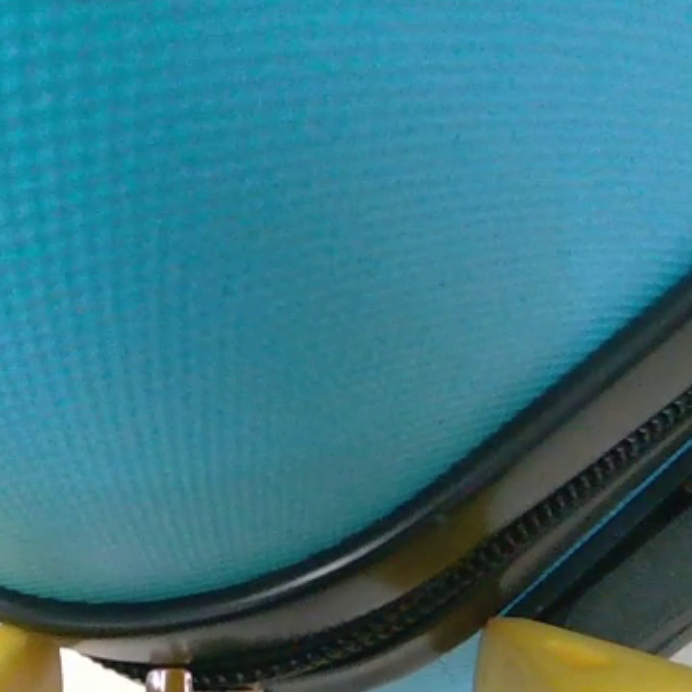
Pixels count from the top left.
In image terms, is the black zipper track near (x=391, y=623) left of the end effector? no
